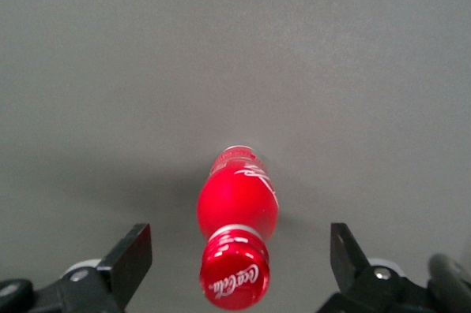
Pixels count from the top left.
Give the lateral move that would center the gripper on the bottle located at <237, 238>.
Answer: 0.003 m right, more or less.
